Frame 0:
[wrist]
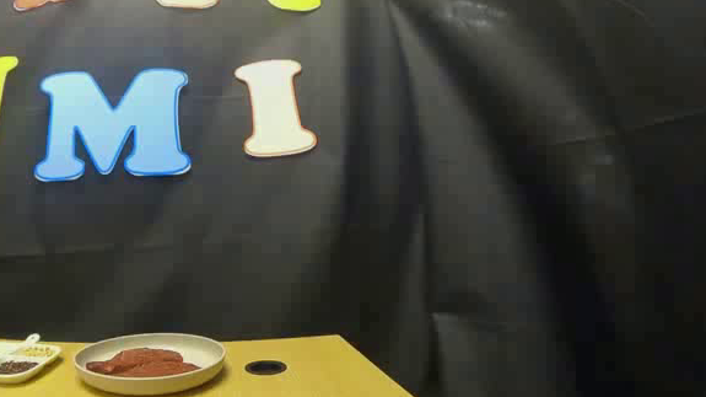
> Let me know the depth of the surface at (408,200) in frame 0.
Maybe 928 millimetres.
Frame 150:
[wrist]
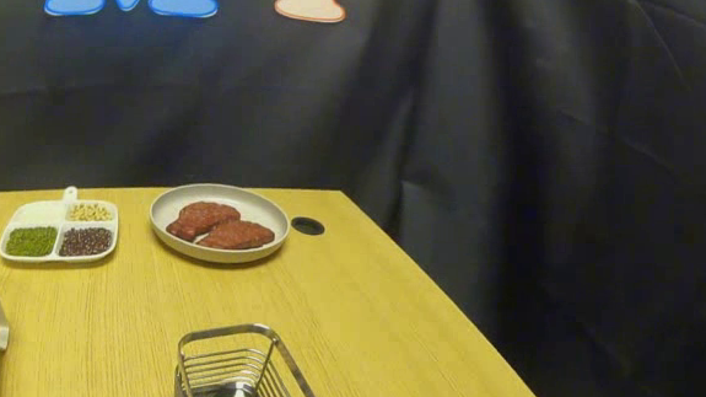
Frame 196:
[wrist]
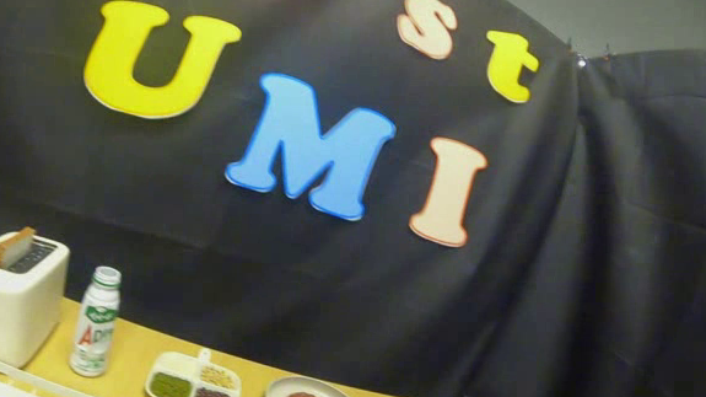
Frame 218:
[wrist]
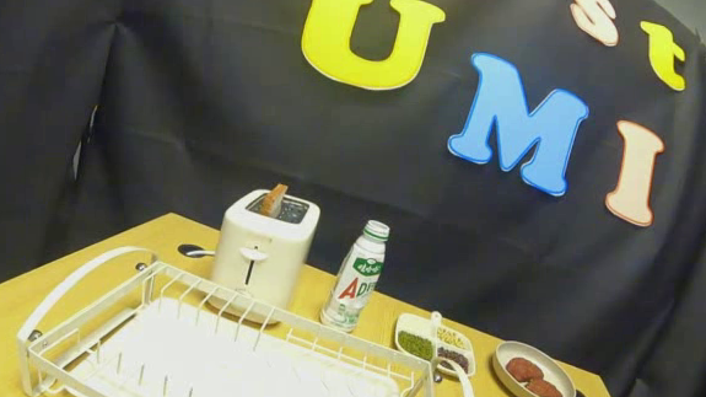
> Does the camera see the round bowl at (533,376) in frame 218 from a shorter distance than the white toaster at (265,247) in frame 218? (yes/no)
no
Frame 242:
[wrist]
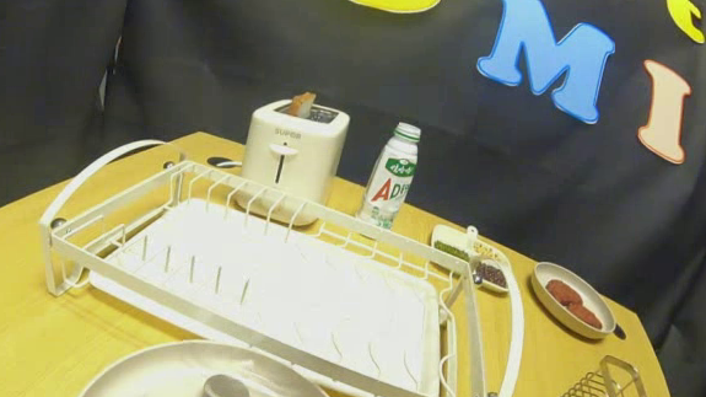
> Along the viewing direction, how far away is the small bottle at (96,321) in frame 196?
424 millimetres, roughly.
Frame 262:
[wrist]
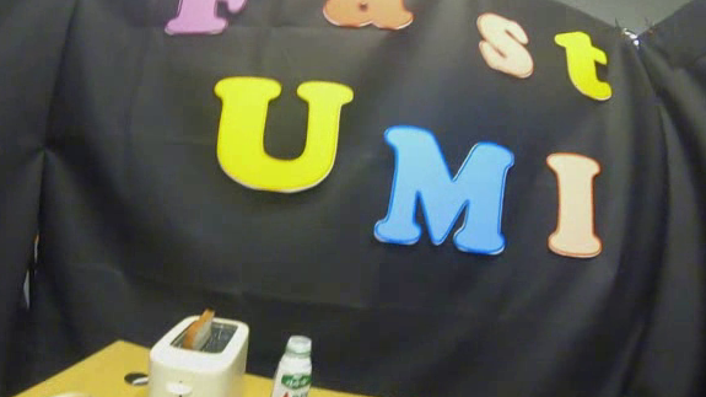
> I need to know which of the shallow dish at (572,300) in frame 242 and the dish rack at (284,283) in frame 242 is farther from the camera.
The shallow dish sits farther back.
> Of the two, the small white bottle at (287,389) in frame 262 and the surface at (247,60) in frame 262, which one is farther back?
It would be the surface at (247,60) in frame 262.
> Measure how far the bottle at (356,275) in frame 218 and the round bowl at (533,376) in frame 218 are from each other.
Close to 434 millimetres.
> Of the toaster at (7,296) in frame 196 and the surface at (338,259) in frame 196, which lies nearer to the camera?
The toaster at (7,296) in frame 196 is nearer the lens.
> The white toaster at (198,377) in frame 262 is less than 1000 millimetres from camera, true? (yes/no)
yes
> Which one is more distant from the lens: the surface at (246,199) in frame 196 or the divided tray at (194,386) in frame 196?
That would be the surface at (246,199) in frame 196.
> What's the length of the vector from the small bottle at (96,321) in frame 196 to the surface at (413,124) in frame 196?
approx 855 millimetres
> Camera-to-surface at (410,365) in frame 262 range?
It's about 892 millimetres away.
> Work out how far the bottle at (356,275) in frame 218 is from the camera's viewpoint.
It's about 564 millimetres away.
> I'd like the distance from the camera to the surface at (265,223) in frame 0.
831 millimetres from the camera.
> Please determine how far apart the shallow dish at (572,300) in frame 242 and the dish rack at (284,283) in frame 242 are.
That's roughly 561 millimetres.
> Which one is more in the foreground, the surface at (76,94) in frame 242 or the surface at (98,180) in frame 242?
The surface at (98,180) in frame 242 is closer.
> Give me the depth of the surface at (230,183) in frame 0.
The camera is 832 millimetres from the surface at (230,183) in frame 0.
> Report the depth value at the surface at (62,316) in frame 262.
The camera is 769 millimetres from the surface at (62,316) in frame 262.
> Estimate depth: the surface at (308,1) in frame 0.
The depth is 1057 millimetres.
